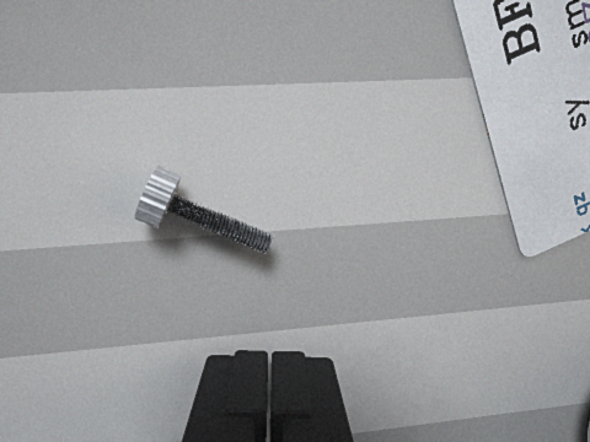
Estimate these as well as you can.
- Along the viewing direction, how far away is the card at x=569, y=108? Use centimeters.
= 9.8
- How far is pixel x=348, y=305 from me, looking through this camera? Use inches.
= 3.9
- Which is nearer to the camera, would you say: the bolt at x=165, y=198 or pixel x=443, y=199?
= bolt at x=165, y=198
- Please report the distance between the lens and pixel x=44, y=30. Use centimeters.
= 7.5
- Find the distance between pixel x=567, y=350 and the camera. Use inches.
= 4.5
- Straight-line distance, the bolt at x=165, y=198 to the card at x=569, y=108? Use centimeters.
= 9.6
